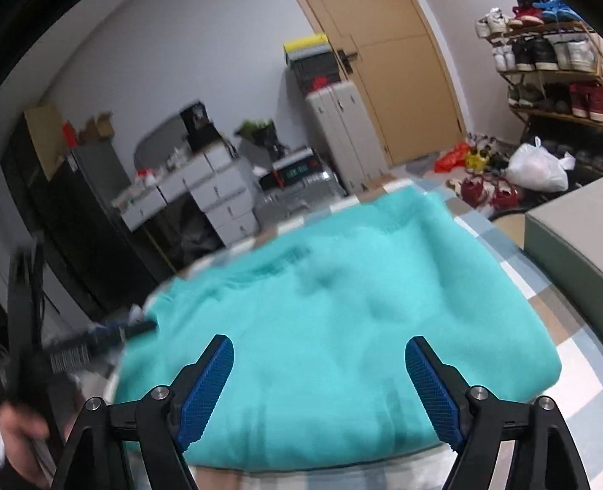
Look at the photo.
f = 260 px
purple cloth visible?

No.

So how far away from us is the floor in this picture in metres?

About 1.63 m.

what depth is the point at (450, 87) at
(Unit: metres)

About 1.47 m.

